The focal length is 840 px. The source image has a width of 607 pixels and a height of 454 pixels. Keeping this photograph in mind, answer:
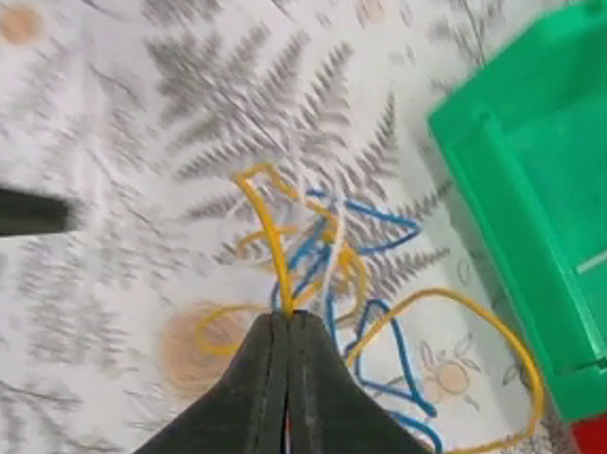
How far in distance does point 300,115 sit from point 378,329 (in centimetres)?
9.5

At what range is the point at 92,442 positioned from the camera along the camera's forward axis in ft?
1.108

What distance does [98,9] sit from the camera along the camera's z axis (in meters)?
0.375

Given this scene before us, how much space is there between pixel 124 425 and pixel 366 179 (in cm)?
14.0

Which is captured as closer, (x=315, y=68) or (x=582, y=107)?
(x=582, y=107)

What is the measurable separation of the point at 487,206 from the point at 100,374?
0.170 meters

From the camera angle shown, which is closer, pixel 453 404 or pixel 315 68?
pixel 453 404

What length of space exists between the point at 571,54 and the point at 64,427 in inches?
9.52

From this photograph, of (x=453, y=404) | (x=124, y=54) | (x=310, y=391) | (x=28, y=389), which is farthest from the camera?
(x=124, y=54)

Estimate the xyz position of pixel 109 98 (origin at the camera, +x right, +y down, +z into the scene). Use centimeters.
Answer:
(-8.5, -5.6, 36.5)

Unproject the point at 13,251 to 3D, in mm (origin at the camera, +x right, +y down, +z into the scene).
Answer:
(-125, 10, 359)

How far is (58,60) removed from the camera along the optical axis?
373mm

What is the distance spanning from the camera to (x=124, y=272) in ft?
1.146

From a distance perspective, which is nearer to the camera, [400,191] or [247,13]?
[400,191]

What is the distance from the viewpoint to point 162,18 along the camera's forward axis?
369 millimetres

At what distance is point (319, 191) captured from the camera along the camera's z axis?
0.343 m

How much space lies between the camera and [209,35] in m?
0.364

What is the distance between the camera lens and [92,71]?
1.211 feet

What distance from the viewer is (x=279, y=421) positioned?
9.5 centimetres

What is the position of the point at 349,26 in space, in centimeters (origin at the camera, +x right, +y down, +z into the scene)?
(1.9, -8.5, 35.5)

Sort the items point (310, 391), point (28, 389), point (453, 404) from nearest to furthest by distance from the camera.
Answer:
point (310, 391)
point (453, 404)
point (28, 389)

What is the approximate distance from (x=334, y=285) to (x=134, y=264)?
0.085 m

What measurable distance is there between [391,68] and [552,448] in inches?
6.42
